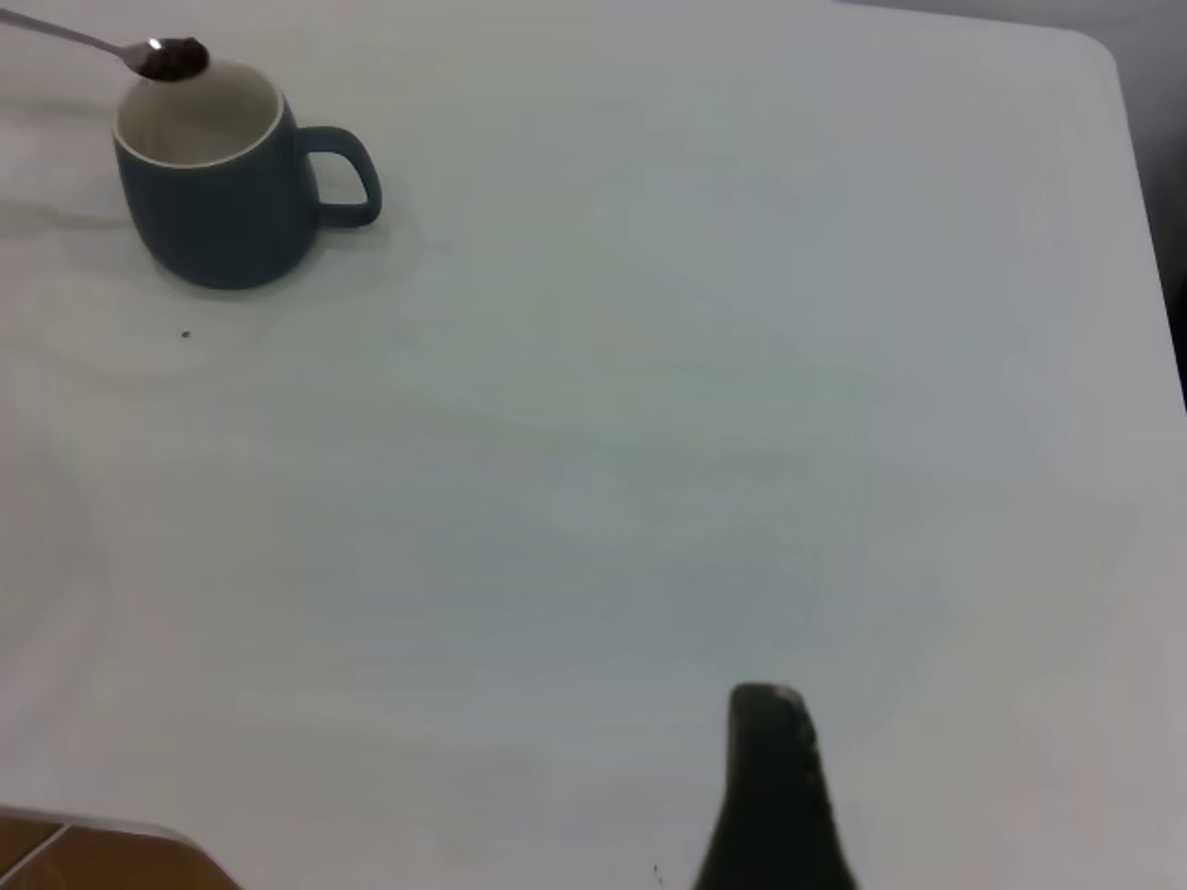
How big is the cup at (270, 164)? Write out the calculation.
Physical size ≈ 11.7 cm
Edges: (129, 202), (360, 141)
Size in the image = √((360 − 129)² + (202 − 141)²) = 239 px
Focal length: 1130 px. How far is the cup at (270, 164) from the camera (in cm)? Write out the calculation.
Depth = focal length × physical size / size in the image = 1130 × 11.7 / 239 = 55.3 cm
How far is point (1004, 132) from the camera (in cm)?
69.1
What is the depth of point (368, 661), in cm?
50.2
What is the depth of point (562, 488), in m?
0.550
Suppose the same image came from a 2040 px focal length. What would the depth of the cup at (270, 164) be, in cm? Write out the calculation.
Depth = focal length × physical size / size in the image = 2040 × 11.7 / 239 = 99.9 cm
